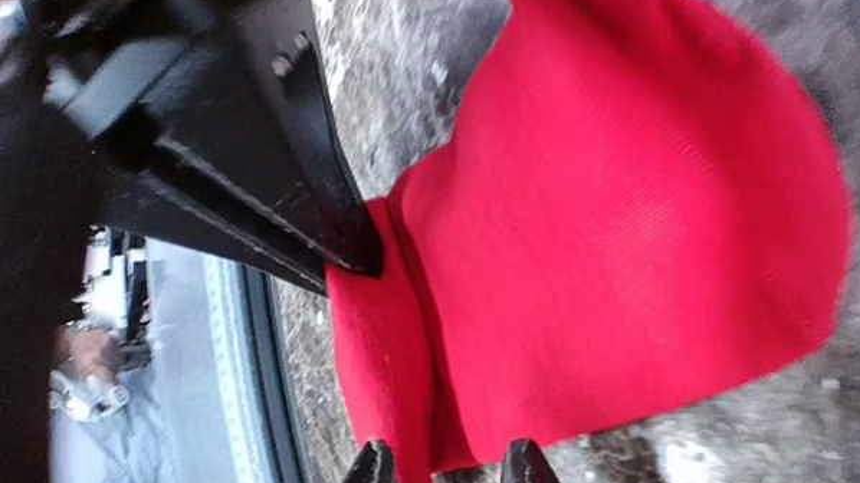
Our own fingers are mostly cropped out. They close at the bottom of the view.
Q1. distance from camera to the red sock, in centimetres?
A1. 8.2

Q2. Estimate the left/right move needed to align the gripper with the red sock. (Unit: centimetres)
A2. right 2.9

